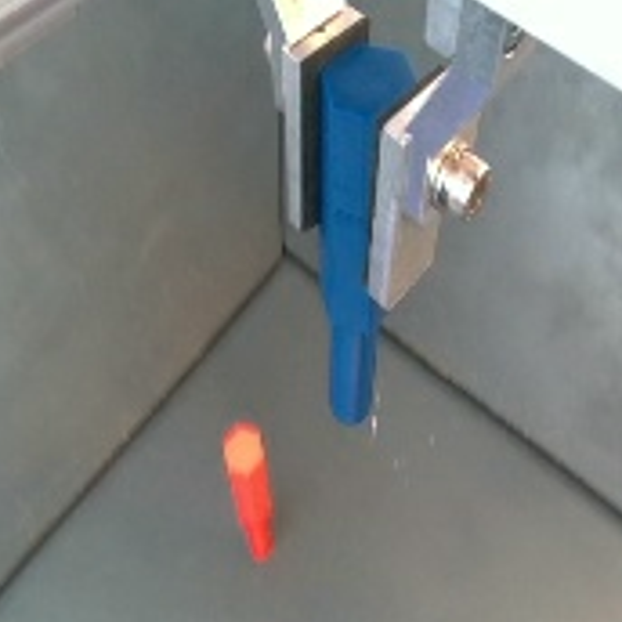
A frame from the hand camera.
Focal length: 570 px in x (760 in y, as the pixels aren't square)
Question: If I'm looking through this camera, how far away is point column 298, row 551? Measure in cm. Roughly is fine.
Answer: 38 centimeters

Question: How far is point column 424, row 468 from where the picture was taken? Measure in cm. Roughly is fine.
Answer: 41 centimeters

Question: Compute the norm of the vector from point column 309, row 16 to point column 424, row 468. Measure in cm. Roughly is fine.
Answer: 32 centimeters

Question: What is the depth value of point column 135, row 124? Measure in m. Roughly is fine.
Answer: 0.43 meters

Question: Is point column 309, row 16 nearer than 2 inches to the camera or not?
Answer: no

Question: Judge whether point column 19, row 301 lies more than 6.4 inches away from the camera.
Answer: yes

